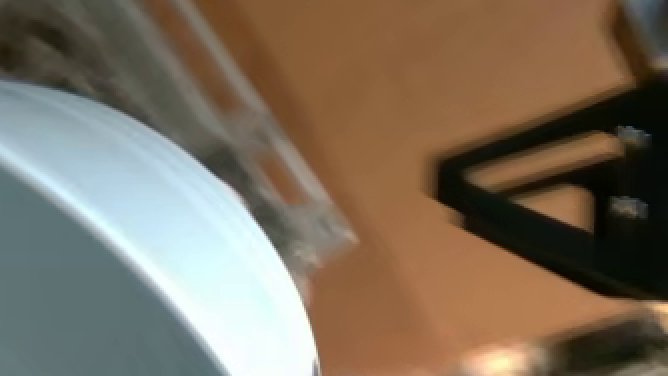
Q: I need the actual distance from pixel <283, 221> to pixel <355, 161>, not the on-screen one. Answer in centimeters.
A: Around 27.1 cm.
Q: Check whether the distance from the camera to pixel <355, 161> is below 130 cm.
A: Yep.
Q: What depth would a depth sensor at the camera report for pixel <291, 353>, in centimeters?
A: Around 8.9 cm.
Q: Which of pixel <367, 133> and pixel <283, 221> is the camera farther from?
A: Pixel <367, 133>.
